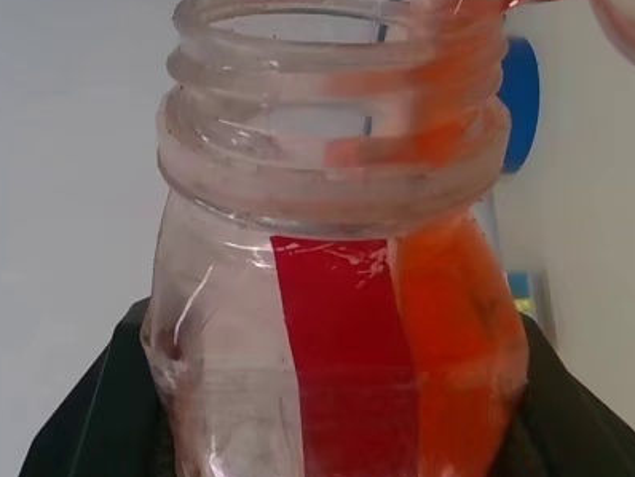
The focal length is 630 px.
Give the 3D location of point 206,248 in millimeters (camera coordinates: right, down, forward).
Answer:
(-12, 1, 68)

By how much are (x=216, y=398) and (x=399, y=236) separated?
25 millimetres

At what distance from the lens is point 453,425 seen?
0.214 feet

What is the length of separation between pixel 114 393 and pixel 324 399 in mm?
23

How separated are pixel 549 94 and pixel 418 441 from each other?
0.475 metres

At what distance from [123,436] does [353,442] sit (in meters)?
0.023

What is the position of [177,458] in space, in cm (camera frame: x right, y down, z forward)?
(-1.6, 2.5, 6.9)

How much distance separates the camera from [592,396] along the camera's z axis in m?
0.073

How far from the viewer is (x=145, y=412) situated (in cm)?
6.5

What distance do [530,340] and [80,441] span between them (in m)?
0.052

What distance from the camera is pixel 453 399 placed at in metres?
0.064

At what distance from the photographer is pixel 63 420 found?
2.60 inches

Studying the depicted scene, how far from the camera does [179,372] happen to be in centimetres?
6.6

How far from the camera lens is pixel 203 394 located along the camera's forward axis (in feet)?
0.213

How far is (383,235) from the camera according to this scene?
6.8cm

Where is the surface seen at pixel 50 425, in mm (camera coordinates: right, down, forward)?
(-29, 21, 66)

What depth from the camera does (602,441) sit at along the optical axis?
6.6 cm
